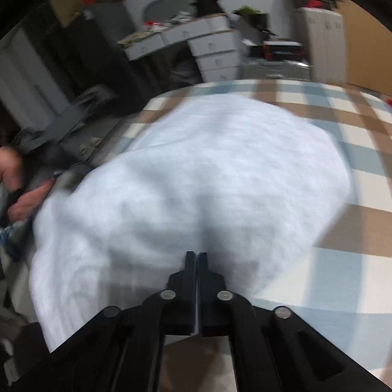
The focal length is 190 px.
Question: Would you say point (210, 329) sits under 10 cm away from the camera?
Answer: Yes.

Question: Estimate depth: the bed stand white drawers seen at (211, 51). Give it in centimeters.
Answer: 114.7

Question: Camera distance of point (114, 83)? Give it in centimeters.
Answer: 164.3

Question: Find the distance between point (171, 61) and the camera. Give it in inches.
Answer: 60.1

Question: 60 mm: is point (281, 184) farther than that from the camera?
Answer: Yes.

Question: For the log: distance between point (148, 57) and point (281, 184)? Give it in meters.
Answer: 2.022

